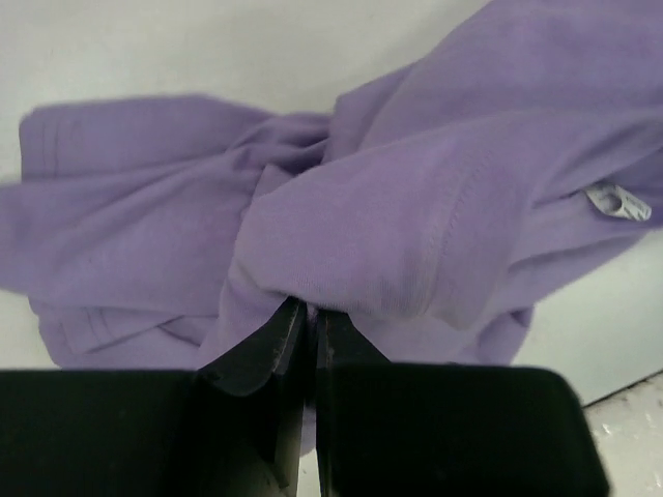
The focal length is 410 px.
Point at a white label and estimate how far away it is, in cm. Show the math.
Position in the image: (611, 199)
Edge pixels: (613, 217), (623, 188)
Apparent size = √((623 - 613)² + (217 - 188)²) = 31 px
Actual size ≈ 1.4 cm
Distance = focal length × actual size / apparent size = 410 × 1.4 / 31 = 18.5 cm
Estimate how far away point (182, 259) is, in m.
0.226
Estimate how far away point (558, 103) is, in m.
0.175
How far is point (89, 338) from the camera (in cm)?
21.4
